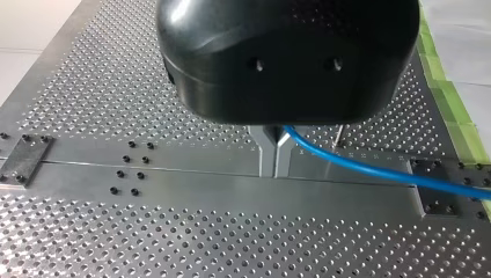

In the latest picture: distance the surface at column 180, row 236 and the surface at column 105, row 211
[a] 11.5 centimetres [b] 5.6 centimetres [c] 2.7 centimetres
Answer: a
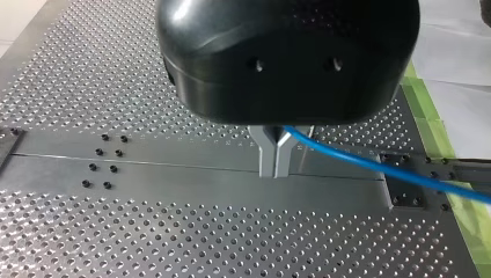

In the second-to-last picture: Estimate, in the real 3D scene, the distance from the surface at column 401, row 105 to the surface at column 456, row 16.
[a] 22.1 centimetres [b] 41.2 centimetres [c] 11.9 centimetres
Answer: b
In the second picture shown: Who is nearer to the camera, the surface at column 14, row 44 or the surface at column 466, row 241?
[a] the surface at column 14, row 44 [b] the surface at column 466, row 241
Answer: b
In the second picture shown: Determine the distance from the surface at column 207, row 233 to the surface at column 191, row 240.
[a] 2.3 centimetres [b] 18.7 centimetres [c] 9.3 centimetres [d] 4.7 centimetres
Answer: a
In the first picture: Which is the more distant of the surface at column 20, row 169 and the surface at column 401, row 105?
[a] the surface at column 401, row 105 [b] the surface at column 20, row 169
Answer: a
